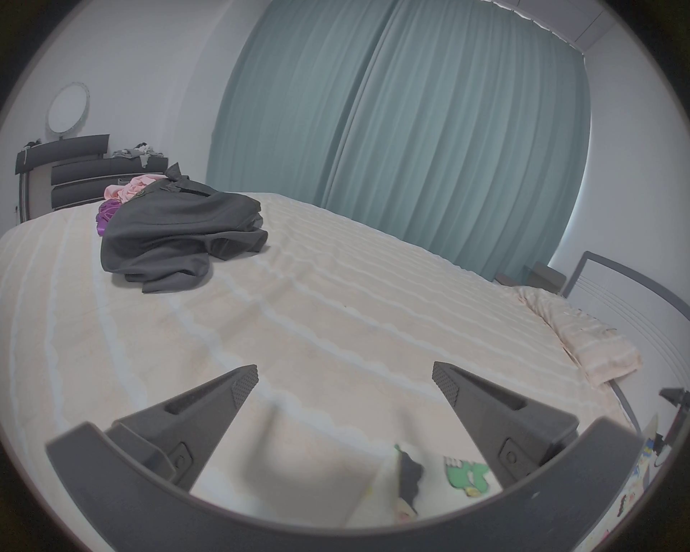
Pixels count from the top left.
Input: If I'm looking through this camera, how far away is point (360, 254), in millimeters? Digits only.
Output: 509
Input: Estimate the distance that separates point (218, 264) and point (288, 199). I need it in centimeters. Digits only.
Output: 88.8
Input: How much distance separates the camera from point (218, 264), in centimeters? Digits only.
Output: 25.0
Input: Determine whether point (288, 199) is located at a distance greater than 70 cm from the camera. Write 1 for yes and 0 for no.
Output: 1
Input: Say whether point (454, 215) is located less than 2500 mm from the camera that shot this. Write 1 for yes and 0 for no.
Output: 1
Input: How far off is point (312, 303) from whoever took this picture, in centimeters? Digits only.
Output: 24.8
